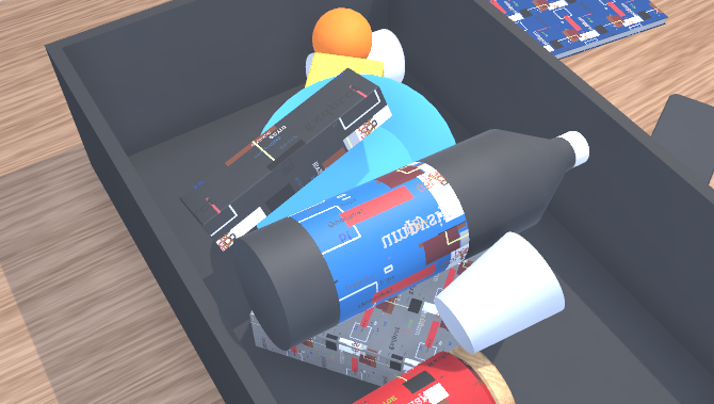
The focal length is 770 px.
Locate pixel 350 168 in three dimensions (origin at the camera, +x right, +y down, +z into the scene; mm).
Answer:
(-6, -31, 716)

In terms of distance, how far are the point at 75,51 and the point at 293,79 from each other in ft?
0.890

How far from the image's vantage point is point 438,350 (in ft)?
2.140

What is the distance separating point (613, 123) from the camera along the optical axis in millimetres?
676

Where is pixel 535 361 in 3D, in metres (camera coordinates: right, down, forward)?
(0.165, 0.147, 0.710)

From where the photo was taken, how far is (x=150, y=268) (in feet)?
2.493

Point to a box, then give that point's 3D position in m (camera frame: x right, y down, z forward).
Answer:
[287,157], at (-0.058, -0.037, 0.638)

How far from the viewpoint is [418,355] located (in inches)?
25.55

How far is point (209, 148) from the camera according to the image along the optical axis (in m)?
0.875

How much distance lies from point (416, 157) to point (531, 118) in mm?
149

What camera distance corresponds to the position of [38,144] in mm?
881

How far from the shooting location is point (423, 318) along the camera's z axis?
672 mm

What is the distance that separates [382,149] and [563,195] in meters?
0.205

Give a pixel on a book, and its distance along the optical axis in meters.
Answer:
[577, 7], 1.029 meters

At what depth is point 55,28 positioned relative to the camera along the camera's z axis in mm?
1012
